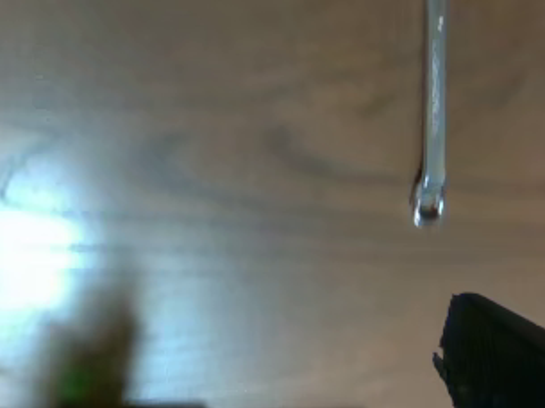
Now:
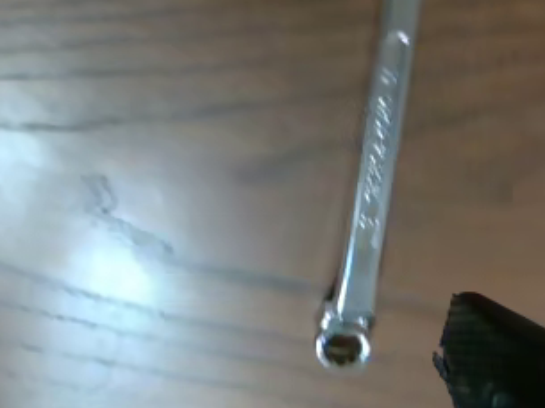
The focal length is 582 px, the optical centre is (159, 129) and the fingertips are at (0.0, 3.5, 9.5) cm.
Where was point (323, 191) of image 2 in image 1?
[404, 118]
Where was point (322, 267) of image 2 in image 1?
[411, 160]
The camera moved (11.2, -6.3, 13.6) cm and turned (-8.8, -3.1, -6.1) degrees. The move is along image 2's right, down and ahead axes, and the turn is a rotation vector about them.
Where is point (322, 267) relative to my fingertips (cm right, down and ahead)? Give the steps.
In image 1: (411, 160)
Lens distortion: small
With the camera's turn undone = (411, 160) rotated by (8.8, 3.1, 6.1) degrees = (449, 99)
Shift in y = 99 - 267 = -168 px
Pixels from centre = 99 - 129 = -30 px
Depth = (focal length · move down - pixels from centre · move ahead) / shift = (582 · (-6.3) - (-30) · 13.6) / (-168) = (-3666.6 - (-408)) / (-168) = -3258.6 / (-168) = 19.4 cm
Right of the camera = (x - centre x) · depth / focal length = (322 - 159) · 19.4 / 582 = 5.4 cm
Down from the camera = (y - centre y) · depth / focal length = (267 - 129) · 19.4 / 582 = 4.6 cm
Offset = (right, down, depth) - fingertips = (5.4, 4.6, 19.4) - (0.0, 3.5, 9.5) = (5.4, 1.1, 9.9) cm
Is that point where the fingertips would close? no
